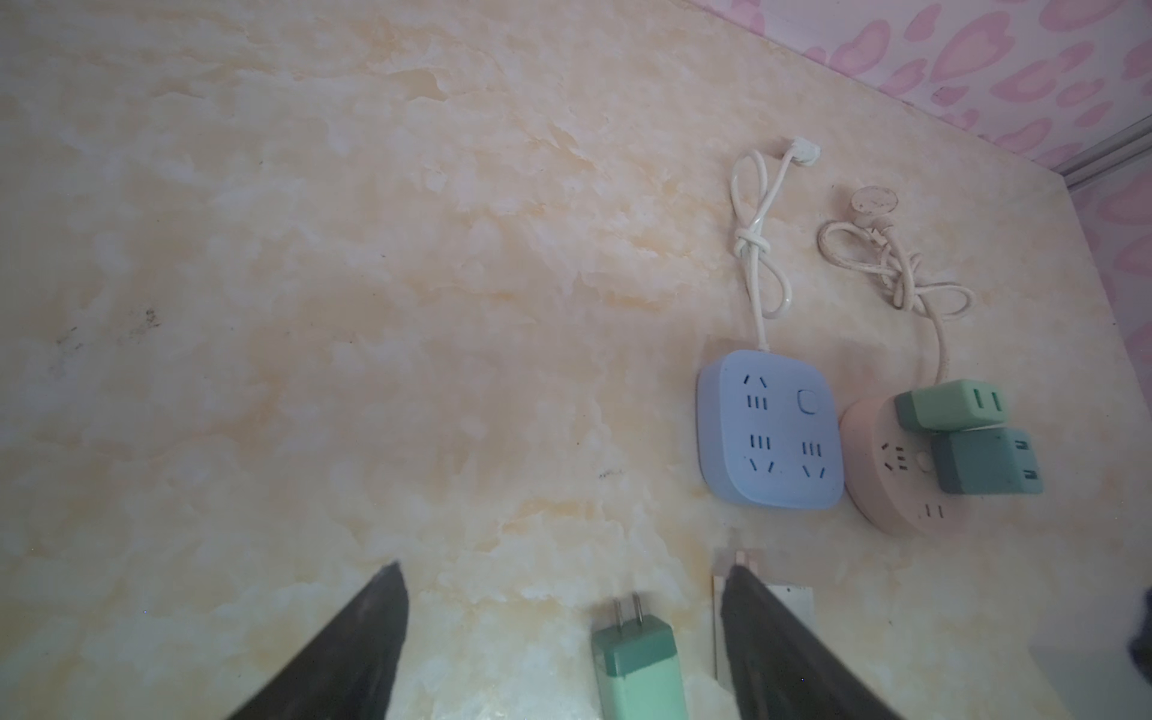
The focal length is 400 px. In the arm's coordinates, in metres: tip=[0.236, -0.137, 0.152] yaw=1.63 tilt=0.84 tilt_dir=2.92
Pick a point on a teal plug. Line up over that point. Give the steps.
Teal plug: at (986, 461)
Going straight down, the gripper lands at: (479, 544)
Gap right in the picture ≈ 0.334 m
Gap up in the picture ≈ 0.045 m
Picture right, in the arm's axes = (cos(yaw), sin(yaw)) = (cos(1.63), sin(1.63)) = (-0.059, 0.998)
Picture up, in the arm's axes = (-sin(yaw), cos(yaw)) = (-0.998, -0.059)
Move = gap right * picture right + gap up * picture up = 0.334 * (-0.059, 0.998) + 0.045 * (-0.998, -0.059) = (-0.065, 0.331) m
Goal = tip + move = (0.236, -0.137) + (-0.065, 0.331) = (0.171, 0.194) m
Length of the move = sqrt((-0.065)^2 + 0.331^2) = 0.337 m
Lined up before the move (within 0.02 m)? 0.337 >= 0.02, so no
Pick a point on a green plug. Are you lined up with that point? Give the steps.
Green plug: at (954, 406)
Going straight down, the gripper lands at: (479, 544)
Gap right in the picture ≈ 0.308 m
Gap up in the picture ≈ 0.078 m
Picture right, in the arm's axes = (cos(yaw), sin(yaw)) = (cos(1.63), sin(1.63)) = (-0.059, 0.998)
Picture up, in the arm's axes = (-sin(yaw), cos(yaw)) = (-0.998, -0.059)
Move = gap right * picture right + gap up * picture up = 0.308 * (-0.059, 0.998) + 0.078 * (-0.998, -0.059) = (-0.096, 0.303) m
Goal = tip + move = (0.236, -0.137) + (-0.096, 0.303) = (0.140, 0.166) m
Length of the move = sqrt((-0.096)^2 + 0.303^2) = 0.318 m
Lined up (within 0.02 m)? 0.318 >= 0.02, so no
